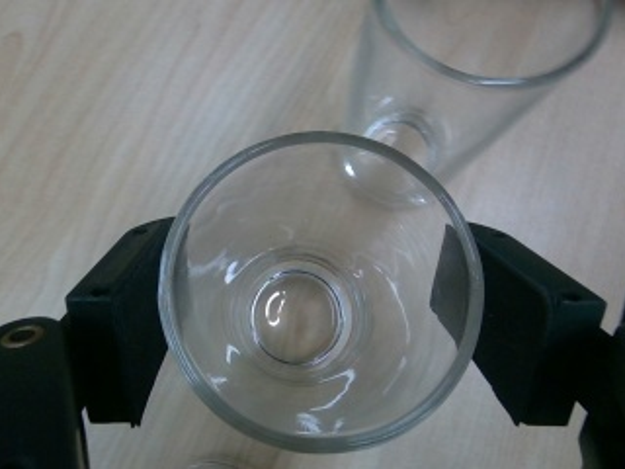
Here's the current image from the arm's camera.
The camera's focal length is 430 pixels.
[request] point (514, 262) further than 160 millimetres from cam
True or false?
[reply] False
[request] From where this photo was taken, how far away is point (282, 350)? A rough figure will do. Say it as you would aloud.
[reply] One hundred eighty-three millimetres
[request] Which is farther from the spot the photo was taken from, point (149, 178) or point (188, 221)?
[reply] Point (149, 178)
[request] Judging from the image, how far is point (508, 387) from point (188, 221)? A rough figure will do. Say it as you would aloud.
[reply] Sixty-nine millimetres
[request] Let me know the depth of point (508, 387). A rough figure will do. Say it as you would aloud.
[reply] Eighty-four millimetres
